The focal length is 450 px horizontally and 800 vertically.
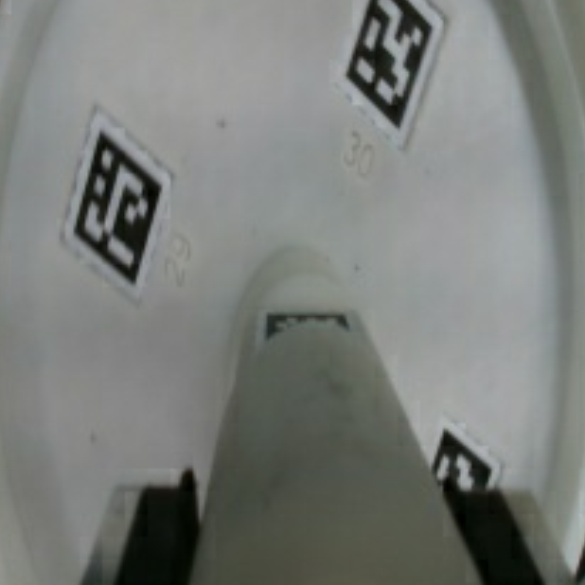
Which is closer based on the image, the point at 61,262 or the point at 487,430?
the point at 61,262

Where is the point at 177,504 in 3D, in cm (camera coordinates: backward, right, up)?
(-8.1, -2.1, -2.1)

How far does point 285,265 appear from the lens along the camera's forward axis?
5.55 inches

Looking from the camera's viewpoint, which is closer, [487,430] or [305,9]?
[305,9]

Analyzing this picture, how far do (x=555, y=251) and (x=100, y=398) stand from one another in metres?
0.148

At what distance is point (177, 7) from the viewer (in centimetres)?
12.9

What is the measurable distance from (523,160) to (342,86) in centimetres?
6.0

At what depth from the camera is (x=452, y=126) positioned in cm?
14.0

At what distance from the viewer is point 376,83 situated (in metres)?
0.137

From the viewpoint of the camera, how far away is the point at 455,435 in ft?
0.505

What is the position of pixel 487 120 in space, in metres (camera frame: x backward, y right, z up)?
(-0.141, 0.061, 0.030)

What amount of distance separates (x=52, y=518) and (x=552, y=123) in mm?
172

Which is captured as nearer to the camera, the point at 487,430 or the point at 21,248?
the point at 21,248

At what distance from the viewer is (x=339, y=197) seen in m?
0.140

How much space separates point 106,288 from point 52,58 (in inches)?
1.56

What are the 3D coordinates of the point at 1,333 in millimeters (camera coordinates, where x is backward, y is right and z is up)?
(-135, -88, -7)

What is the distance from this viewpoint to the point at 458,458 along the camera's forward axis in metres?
0.155

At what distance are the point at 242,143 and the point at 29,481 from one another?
3.54 inches

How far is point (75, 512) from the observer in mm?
145

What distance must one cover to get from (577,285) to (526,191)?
0.024m

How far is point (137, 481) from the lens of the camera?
0.477 feet
